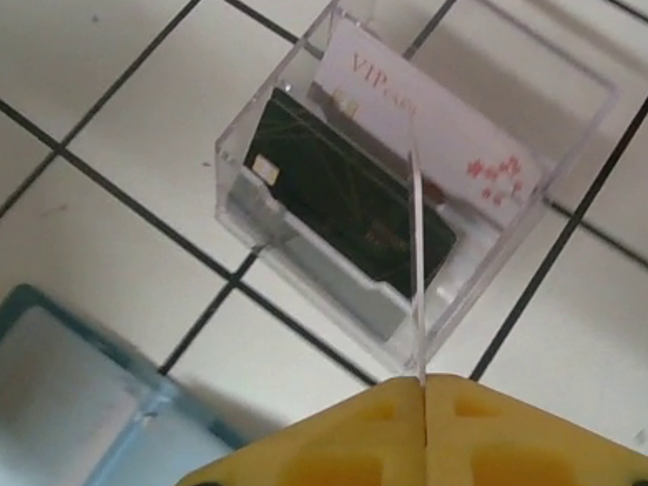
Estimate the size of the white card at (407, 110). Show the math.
True span ≈ 9.0 cm
Opposite edges: (328, 50), (526, 201)
Span in pixels = √((526 - 328)² + (201 - 50)²) = 249 px
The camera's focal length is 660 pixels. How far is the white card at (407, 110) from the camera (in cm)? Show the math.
Depth = focal length · true span / span in pixels = 660 · 9.0 / 249 = 23.9 cm
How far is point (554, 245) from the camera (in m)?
0.266
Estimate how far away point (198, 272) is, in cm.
26.5
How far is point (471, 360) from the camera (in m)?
0.252
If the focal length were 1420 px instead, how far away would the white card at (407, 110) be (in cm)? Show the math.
Depth = focal length · true span / span in pixels = 1420 · 9.0 / 249 = 51.3 cm
